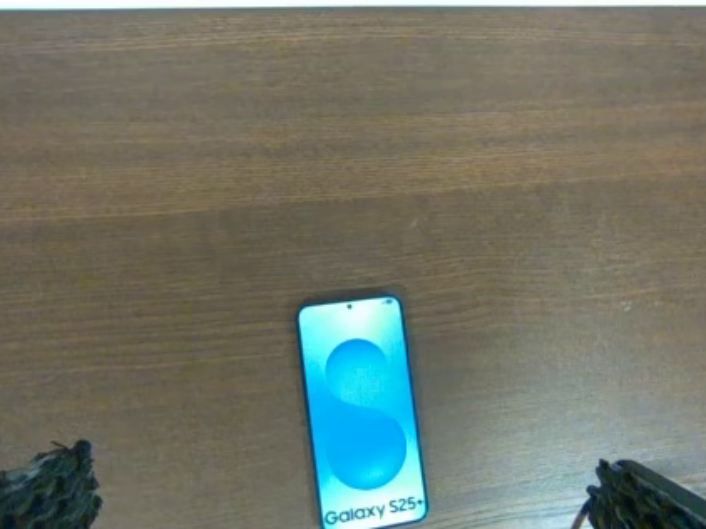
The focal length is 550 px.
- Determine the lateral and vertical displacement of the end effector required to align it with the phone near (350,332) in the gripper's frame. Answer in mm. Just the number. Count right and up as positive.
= (-2, -119)
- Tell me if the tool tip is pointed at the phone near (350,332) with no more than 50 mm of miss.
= No.
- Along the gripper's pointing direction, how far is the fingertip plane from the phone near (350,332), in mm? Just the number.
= 256
